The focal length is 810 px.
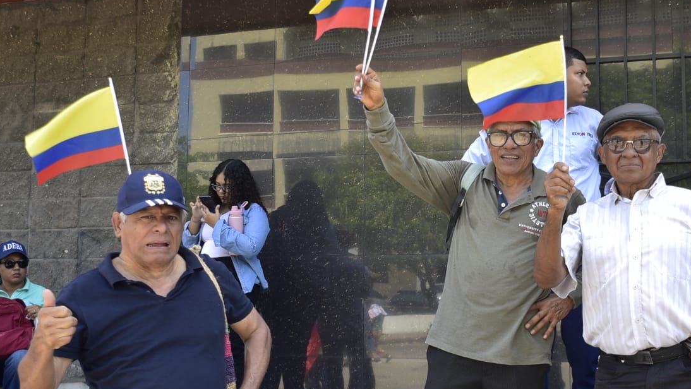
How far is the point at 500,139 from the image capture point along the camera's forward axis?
376cm

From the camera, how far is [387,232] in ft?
19.4

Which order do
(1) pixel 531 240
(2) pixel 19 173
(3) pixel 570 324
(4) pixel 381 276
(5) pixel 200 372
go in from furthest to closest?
1. (2) pixel 19 173
2. (4) pixel 381 276
3. (3) pixel 570 324
4. (1) pixel 531 240
5. (5) pixel 200 372

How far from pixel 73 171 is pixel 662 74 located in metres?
4.63

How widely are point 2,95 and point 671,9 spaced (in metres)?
5.51

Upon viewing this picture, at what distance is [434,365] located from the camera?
3677mm

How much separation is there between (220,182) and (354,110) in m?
1.13

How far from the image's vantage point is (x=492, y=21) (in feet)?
19.0

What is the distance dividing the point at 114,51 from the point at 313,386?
3.23 meters

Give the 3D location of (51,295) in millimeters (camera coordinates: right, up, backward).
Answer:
(-987, -338, -2734)

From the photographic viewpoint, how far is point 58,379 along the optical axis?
2.86 meters

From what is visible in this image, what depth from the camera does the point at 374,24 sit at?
4.59m

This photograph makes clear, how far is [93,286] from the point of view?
2924mm

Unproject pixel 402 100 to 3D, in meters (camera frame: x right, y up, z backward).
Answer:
(0.42, 0.69, -5.94)

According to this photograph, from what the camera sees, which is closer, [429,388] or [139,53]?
[429,388]

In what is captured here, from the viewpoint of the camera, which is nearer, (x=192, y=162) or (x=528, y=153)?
(x=528, y=153)

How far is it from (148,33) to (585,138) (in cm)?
382

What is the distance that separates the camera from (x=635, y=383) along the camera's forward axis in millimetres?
3202

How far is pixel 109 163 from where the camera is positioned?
6.82 meters

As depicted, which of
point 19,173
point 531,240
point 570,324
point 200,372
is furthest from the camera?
point 19,173

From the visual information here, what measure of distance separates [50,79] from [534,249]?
196 inches

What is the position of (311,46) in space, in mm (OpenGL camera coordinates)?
(-260, 1138, -6228)

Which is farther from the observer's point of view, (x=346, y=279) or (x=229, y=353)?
(x=346, y=279)
